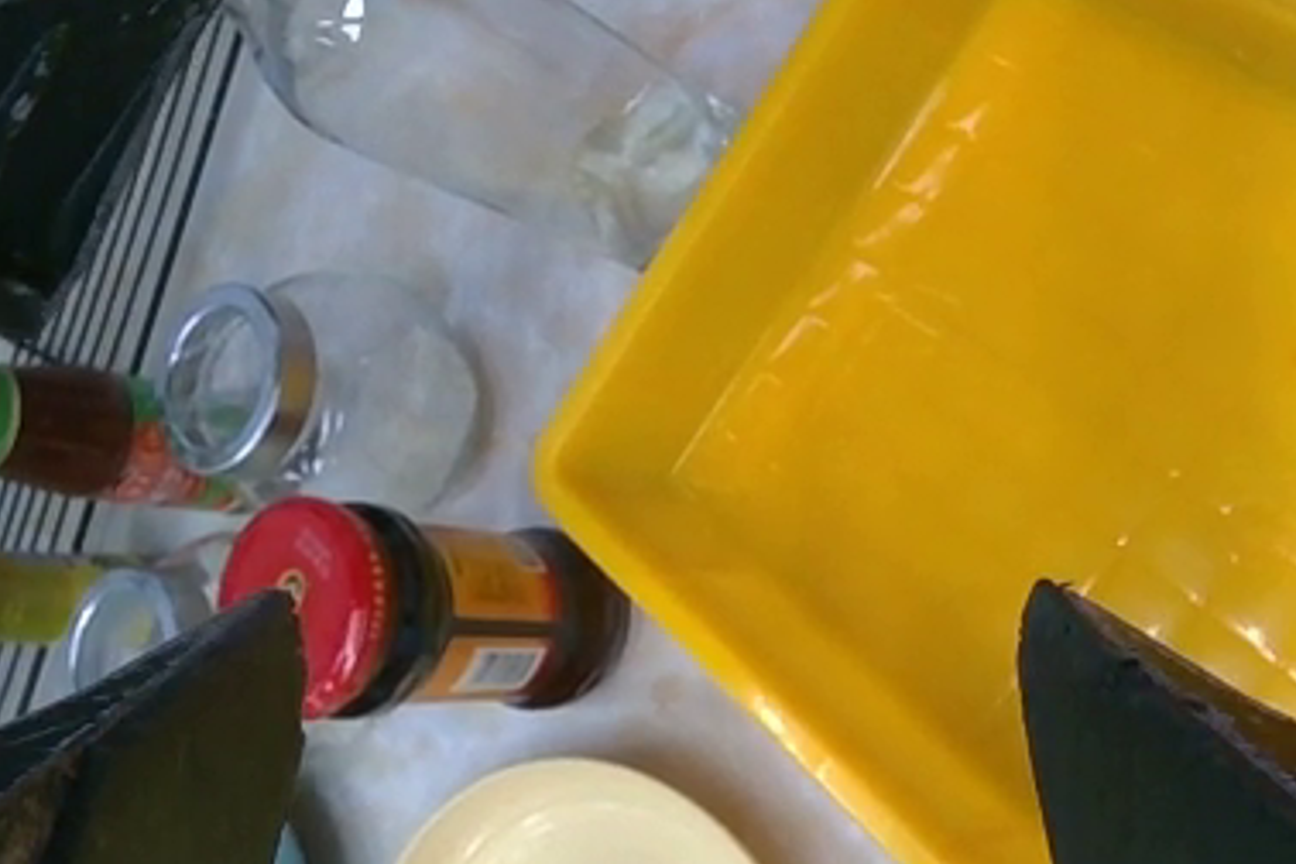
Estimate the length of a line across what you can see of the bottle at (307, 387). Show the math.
Real size ≈ 11.4 cm
Opposite edges: (166, 377), (477, 399)
Apparent size = √((477 − 166)² + (399 − 377)²) = 312 px
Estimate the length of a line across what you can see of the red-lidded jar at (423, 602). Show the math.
Real size ≈ 5.3 cm
Opposite edges: (423, 526), (423, 701)
Apparent size = 701 − 526 = 175 px
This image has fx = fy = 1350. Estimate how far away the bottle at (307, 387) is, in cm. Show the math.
Depth = focal length × real size ÷ apparent size = 1350 × 11.4 ÷ 312 = 49.3 cm
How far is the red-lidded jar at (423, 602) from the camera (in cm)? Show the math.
Depth = focal length × real size ÷ apparent size = 1350 × 5.3 ÷ 175 = 40.9 cm
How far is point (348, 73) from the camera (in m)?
0.335
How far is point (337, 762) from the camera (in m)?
0.557
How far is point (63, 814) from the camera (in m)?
0.090
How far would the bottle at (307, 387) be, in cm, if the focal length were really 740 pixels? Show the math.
Depth = focal length × real size ÷ apparent size = 740 × 11.4 ÷ 312 = 27.0 cm
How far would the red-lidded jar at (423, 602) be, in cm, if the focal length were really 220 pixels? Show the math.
Depth = focal length × real size ÷ apparent size = 220 × 5.3 ÷ 175 = 6.7 cm
